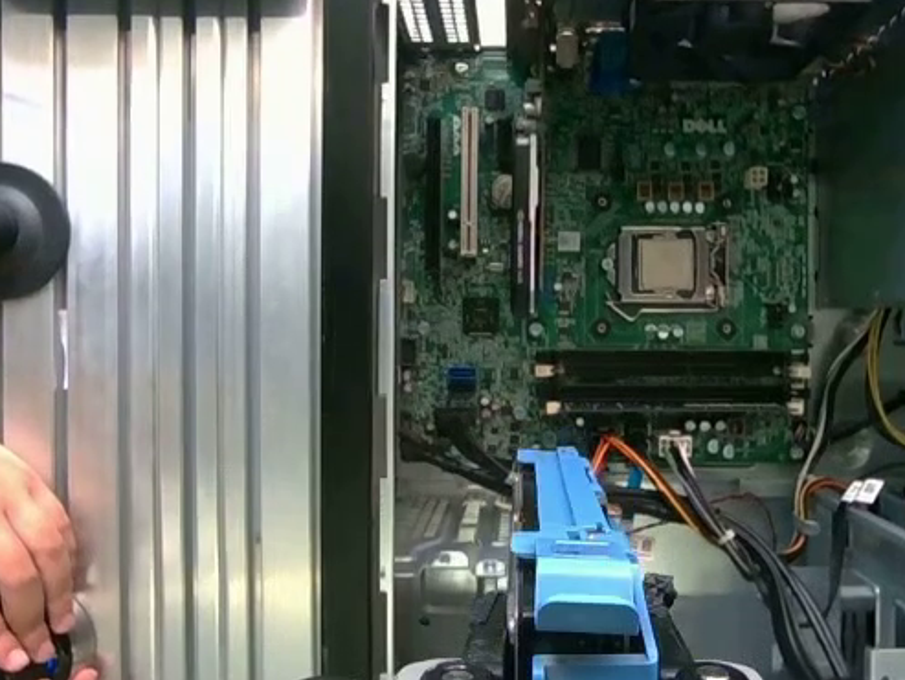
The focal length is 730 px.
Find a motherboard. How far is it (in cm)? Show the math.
Position in the image: (606, 271)
Edges: (601, 433), (606, 91)
Apparent size = sqrt((606 - 601)^2 + (433 - 91)^2) = 342 px
Physical size ≈ 20.3 cm
Depth = focal length * physical size / apparent size = 730 * 20.3 / 342 = 43.3 cm
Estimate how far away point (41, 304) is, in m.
0.45
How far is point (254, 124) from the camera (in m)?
0.45
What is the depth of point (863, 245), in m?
0.39
